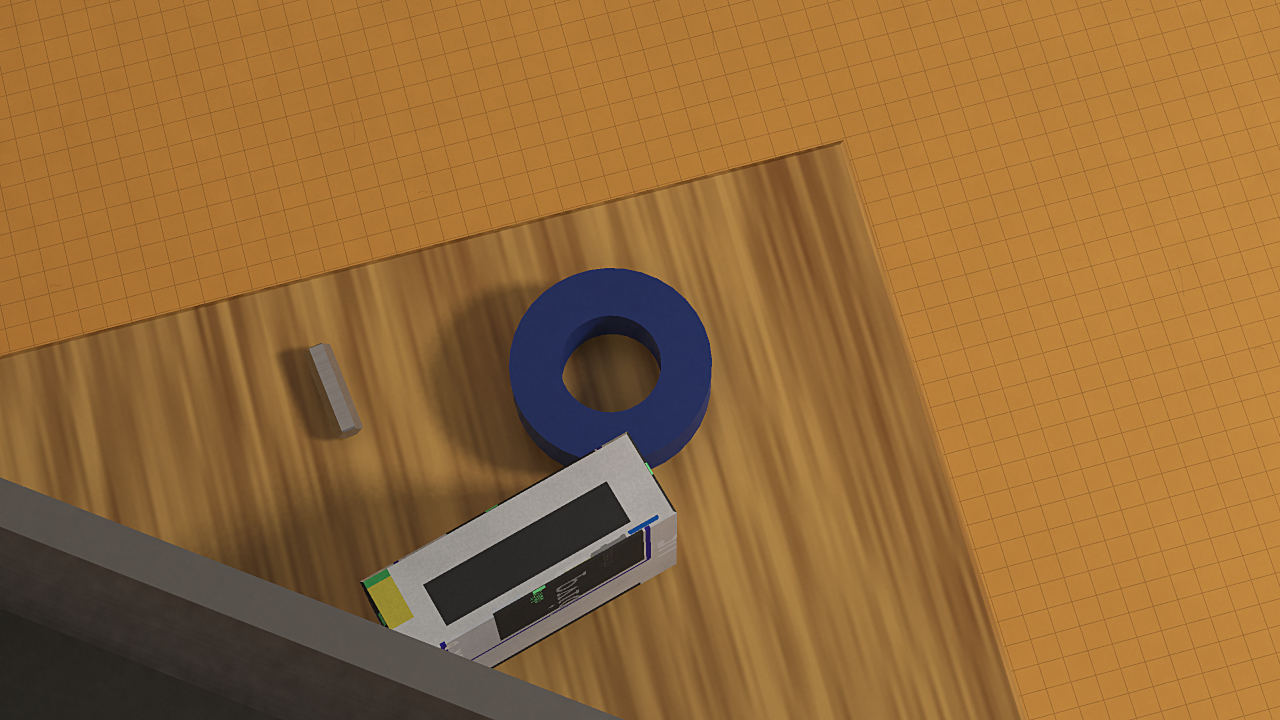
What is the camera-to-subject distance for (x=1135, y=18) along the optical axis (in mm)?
1609

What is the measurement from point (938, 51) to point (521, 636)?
32.97 inches

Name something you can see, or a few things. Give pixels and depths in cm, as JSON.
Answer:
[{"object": "box", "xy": [533, 559], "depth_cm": 79.9}]

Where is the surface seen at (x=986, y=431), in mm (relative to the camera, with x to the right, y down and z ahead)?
(193, 40, 1534)

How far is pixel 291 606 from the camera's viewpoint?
0.69 m

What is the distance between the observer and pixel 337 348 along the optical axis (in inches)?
35.00

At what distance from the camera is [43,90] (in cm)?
160.2

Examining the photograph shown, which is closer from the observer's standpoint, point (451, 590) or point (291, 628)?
point (291, 628)

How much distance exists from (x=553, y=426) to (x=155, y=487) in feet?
0.42

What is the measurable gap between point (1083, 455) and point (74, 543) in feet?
3.02

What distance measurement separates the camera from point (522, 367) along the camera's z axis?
34.11 inches

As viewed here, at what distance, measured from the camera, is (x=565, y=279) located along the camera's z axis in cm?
87.5

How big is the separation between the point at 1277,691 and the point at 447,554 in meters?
0.81

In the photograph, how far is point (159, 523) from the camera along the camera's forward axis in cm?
87.2

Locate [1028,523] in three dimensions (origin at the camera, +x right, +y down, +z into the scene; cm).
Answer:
(21.4, 9.0, 151.8)

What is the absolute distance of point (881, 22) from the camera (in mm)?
1610

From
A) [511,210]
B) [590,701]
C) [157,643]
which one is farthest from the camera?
[511,210]
